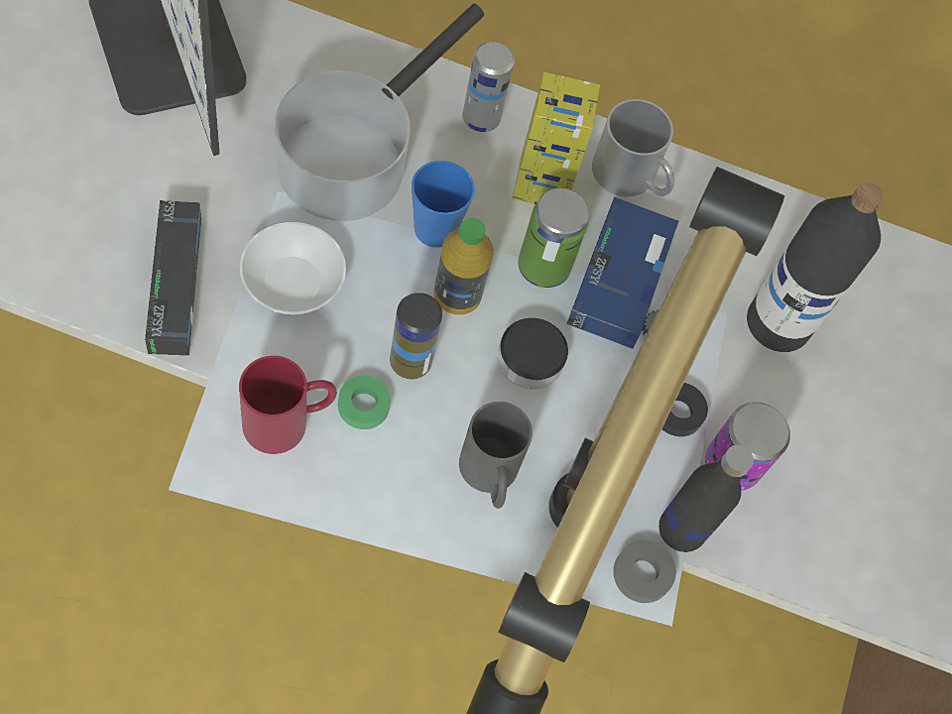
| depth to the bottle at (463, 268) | 1.63 m |
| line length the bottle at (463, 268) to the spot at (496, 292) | 0.13 m |
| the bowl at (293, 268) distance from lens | 1.72 m |
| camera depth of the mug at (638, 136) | 1.85 m |
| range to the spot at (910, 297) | 1.82 m |
